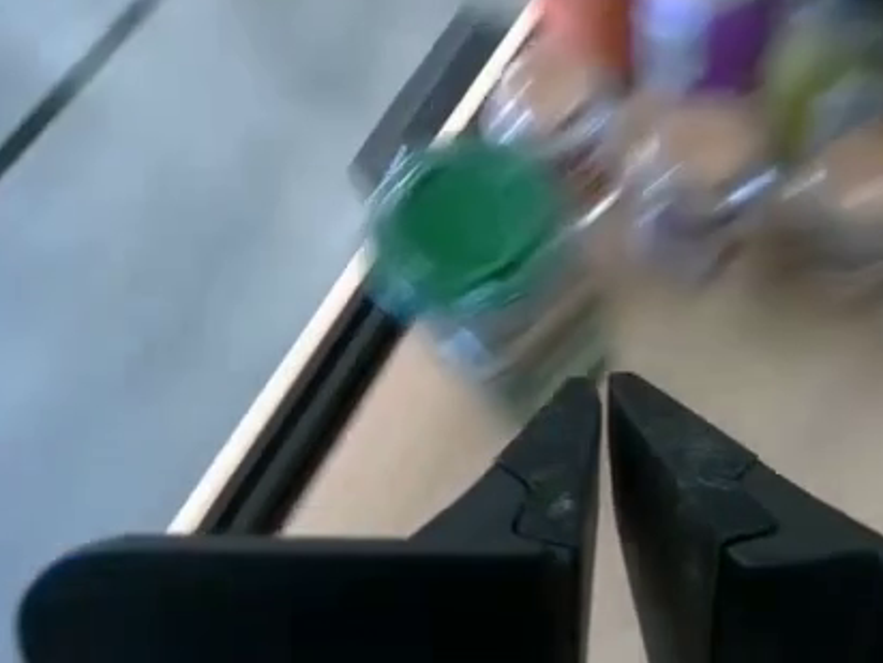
the lid located at (466,209) grip opening:
4.1 centimeters
dist the lid located at (466,209) to the green-lidded jar located at (481,267):
1.3 centimeters
